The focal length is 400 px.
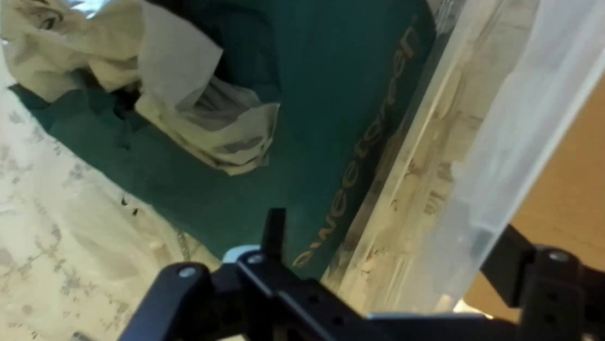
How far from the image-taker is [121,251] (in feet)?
1.287

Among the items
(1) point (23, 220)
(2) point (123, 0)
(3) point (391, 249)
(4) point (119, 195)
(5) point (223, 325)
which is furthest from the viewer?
(1) point (23, 220)

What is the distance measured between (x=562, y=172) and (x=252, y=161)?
0.304 metres

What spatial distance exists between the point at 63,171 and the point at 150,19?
23.34 inches

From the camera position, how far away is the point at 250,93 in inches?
9.96

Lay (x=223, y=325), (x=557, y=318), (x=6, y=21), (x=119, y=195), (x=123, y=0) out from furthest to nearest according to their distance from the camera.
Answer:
(x=119, y=195)
(x=6, y=21)
(x=123, y=0)
(x=223, y=325)
(x=557, y=318)

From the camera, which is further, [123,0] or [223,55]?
[223,55]

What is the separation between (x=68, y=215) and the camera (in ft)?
1.281

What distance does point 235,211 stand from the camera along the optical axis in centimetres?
32.8

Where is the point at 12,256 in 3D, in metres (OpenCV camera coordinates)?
(-0.515, 0.153, 0.718)

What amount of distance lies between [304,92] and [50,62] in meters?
0.215

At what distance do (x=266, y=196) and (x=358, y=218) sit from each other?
0.150 m

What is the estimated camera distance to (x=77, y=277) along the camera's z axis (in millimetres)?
697

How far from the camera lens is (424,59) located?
446 millimetres

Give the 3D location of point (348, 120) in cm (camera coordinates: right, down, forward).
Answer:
(4.1, -4.5, 35.6)

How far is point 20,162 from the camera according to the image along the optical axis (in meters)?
0.673

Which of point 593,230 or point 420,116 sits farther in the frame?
point 593,230

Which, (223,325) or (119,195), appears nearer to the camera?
(223,325)

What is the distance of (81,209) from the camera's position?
390 millimetres

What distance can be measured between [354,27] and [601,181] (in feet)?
0.866

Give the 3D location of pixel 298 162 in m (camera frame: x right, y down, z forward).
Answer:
(-0.003, -0.006, 0.319)

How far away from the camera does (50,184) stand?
0.672 meters

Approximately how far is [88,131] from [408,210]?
0.370m
